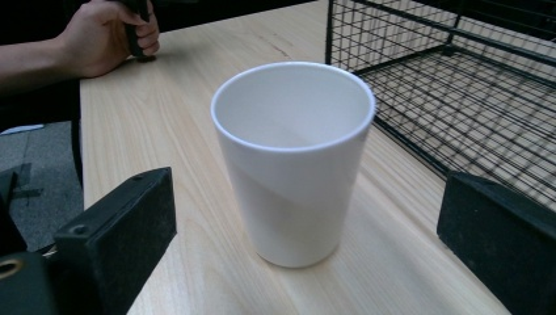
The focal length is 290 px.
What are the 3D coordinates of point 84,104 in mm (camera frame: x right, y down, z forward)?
(-225, -62, 330)

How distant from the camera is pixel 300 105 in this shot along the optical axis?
0.167m

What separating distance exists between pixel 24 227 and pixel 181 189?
1.183m

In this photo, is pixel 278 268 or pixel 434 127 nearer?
pixel 278 268

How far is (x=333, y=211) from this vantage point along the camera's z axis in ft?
0.468

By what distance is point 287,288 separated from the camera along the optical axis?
0.552 ft

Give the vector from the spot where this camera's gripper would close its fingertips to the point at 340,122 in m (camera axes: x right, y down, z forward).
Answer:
(0.026, -0.026, 0.046)

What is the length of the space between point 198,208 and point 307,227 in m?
0.103

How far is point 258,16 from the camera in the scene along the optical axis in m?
0.531

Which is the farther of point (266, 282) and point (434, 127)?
point (434, 127)

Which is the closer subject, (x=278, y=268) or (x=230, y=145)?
(x=230, y=145)

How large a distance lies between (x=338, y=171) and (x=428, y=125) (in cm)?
19.8

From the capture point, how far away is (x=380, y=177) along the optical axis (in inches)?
9.00

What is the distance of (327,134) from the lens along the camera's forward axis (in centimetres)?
16.9

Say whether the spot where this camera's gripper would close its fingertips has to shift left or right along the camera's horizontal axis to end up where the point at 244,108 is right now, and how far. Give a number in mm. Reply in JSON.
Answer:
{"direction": "left", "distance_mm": 27}

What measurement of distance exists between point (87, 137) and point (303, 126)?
234 mm

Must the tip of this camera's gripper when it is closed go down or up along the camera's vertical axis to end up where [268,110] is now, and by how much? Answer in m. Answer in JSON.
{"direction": "up", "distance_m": 0.034}

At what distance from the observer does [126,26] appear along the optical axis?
36.2 cm

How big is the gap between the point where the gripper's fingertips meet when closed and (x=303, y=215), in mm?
31

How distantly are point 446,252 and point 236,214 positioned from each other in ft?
0.464

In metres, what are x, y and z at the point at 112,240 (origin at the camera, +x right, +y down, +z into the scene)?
(-0.036, 0.018, 0.062)

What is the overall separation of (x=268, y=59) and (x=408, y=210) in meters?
0.279

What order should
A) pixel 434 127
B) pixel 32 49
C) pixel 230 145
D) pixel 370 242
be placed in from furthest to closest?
pixel 32 49
pixel 434 127
pixel 370 242
pixel 230 145

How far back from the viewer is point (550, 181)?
217 millimetres

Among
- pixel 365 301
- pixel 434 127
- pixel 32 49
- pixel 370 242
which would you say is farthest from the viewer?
pixel 32 49

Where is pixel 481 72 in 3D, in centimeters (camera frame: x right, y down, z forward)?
(24.6, -10.1, 34.0)

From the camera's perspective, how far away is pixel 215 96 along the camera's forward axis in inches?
5.29
